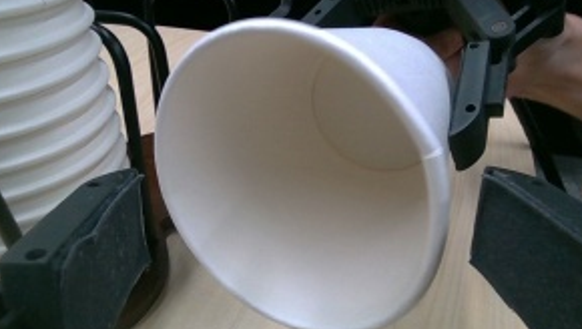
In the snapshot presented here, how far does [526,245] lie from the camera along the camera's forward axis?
74 millimetres

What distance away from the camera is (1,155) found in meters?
0.143

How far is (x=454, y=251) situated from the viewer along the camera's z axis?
0.265 metres

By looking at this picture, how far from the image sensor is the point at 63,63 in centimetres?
14.7

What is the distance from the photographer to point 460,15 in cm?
16.8

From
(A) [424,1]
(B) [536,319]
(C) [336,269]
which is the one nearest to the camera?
(B) [536,319]

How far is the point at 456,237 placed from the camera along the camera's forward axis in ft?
0.903

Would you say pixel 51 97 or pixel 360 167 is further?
pixel 360 167

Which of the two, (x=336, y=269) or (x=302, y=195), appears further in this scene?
(x=302, y=195)

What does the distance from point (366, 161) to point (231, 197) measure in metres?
0.057

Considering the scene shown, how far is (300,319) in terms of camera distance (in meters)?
0.129

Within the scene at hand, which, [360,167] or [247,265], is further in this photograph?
[360,167]

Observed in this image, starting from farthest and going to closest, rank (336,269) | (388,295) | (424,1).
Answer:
1. (424,1)
2. (336,269)
3. (388,295)

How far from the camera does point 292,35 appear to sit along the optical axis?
0.313 feet

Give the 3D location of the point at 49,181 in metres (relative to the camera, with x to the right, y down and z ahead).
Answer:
(-0.089, 0.006, 0.156)

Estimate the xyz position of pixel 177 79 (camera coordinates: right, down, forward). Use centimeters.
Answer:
(-3.1, -2.3, 11.6)

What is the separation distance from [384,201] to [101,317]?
0.353ft

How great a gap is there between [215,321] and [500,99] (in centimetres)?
16.2

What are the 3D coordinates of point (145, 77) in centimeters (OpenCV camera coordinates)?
(-15.8, -9.5, 46.5)

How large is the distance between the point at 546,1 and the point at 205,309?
198 millimetres

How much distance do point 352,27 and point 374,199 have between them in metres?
0.087

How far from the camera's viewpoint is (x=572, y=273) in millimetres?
64

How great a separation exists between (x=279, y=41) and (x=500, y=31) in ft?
0.275
